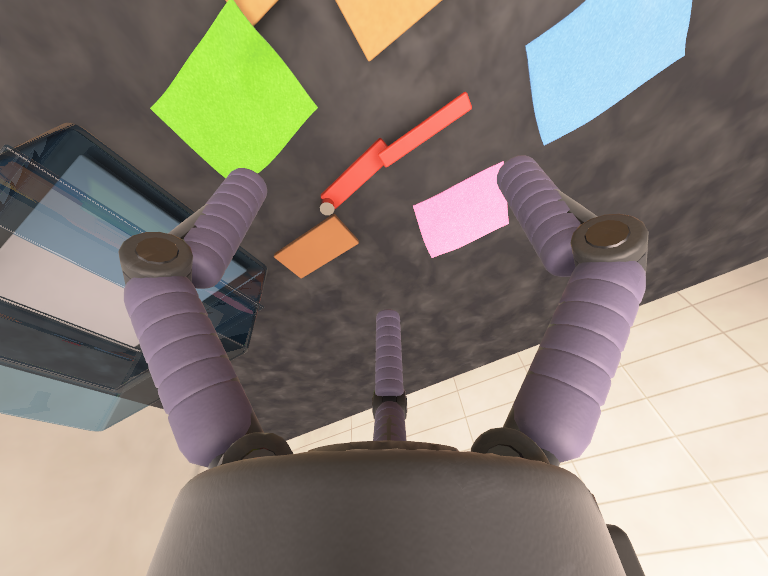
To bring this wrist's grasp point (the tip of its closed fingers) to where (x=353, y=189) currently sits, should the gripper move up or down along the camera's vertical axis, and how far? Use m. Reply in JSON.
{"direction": "up", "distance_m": 0.086}

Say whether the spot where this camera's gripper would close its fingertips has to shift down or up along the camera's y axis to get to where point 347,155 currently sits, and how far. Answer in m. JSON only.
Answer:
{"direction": "up", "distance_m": 0.115}

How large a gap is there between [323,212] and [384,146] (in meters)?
0.10

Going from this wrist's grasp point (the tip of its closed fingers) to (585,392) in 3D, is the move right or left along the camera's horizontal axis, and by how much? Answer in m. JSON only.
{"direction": "right", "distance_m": 0.037}

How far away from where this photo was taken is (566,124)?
0.30m

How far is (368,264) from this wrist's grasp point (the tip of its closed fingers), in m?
0.28

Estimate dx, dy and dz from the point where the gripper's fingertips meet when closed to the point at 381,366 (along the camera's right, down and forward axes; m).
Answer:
(-0.001, 0.061, 0.016)

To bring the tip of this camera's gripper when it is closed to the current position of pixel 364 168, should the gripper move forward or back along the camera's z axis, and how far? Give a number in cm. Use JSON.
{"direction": "forward", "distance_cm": 17.3}

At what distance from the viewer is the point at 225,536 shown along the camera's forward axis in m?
0.03

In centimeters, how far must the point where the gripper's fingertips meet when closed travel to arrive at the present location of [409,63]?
21.2

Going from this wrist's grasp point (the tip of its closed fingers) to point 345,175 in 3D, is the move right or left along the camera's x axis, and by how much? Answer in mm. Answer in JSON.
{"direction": "left", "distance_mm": 40}

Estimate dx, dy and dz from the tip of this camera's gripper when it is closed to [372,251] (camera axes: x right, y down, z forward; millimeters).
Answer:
(-15, -28, 262)

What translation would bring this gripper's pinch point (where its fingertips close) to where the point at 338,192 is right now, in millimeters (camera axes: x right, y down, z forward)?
(-50, -83, 189)

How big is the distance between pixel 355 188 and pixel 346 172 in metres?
0.02

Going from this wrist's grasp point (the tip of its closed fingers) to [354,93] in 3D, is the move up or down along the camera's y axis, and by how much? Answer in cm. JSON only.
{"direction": "up", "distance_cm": 15.4}

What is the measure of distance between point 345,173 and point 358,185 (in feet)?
0.06

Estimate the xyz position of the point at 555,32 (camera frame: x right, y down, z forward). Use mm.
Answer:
(145, -216, 245)

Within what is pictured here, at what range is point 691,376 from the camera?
0.86m

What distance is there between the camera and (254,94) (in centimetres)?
25.2

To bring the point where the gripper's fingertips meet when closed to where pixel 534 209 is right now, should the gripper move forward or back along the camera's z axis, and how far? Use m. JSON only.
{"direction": "back", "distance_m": 0.045}
